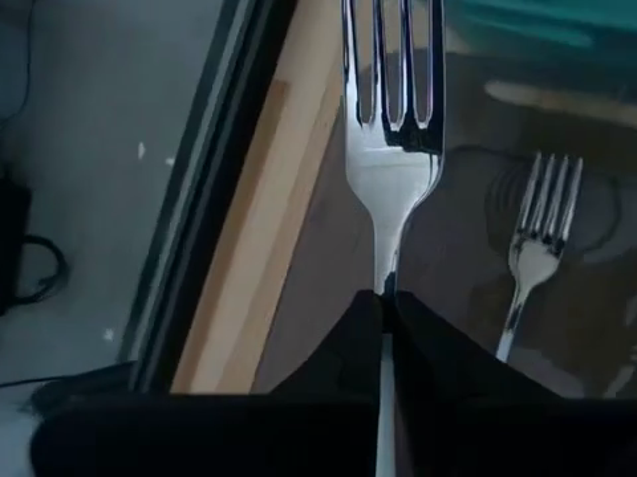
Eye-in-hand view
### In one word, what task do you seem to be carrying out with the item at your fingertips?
Grasping

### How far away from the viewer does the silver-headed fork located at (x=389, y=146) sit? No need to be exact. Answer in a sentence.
It's about 4 inches away.

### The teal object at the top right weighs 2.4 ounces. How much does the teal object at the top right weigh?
It weighs 2.4 ounces.

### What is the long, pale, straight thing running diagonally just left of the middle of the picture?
A strip of wood

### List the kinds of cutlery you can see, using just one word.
Forks

